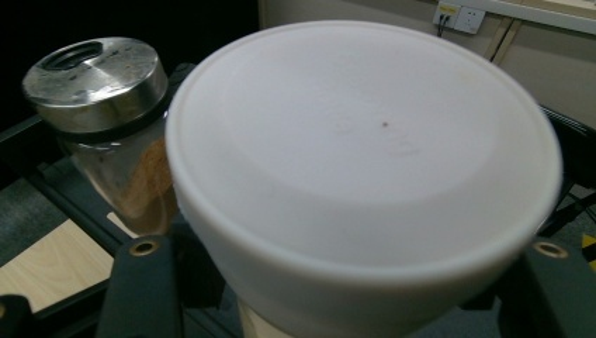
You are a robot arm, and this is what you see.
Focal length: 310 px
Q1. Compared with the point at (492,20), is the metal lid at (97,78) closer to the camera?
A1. Yes.

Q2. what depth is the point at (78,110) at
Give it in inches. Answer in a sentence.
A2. That's 5.5 in.

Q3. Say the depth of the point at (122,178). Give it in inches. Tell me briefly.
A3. 6.7 in from the camera.

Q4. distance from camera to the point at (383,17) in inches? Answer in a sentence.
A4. I'd estimate 59.3 in.

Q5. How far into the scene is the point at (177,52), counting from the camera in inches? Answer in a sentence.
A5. The depth is 57.1 in.

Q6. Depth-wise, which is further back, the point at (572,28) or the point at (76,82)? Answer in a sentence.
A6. The point at (572,28) is further away.

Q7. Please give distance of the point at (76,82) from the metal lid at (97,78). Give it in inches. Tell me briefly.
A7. About 0.4 in apart.

